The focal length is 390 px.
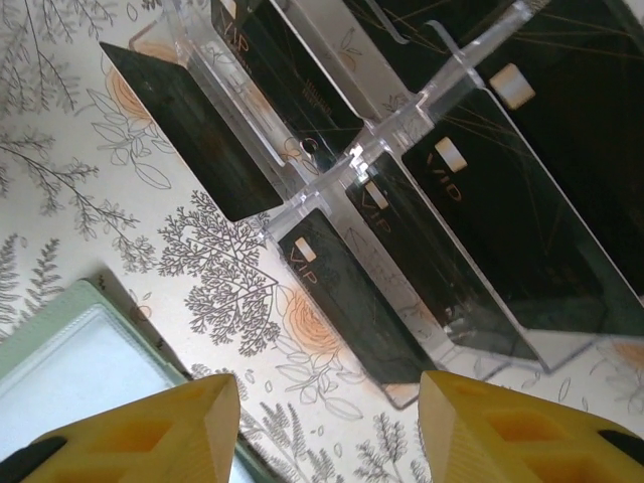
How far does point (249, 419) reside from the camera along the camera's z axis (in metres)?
0.196

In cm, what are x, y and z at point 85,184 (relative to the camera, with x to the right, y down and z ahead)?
(-12.0, -2.8, 19.4)

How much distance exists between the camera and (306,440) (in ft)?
0.646

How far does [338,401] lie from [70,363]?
13.4cm

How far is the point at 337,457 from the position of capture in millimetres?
197

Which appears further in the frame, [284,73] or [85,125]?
[85,125]

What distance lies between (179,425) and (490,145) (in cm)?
10.8

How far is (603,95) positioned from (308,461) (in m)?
0.194

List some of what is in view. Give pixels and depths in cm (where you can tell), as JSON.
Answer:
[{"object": "clear rack", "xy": [394, 123]}, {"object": "card holder", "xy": [70, 356], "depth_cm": 19.2}]

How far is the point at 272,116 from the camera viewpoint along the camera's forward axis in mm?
200

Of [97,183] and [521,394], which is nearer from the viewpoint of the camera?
[521,394]

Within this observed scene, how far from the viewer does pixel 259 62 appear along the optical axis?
0.159 meters

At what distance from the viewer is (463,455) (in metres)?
0.068

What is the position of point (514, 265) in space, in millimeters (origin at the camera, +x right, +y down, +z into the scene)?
(65, 8, 134)

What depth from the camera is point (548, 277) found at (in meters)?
0.125

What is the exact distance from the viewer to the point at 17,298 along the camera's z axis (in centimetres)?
19.1

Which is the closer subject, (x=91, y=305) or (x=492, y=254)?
(x=492, y=254)

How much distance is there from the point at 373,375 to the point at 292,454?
0.193 ft
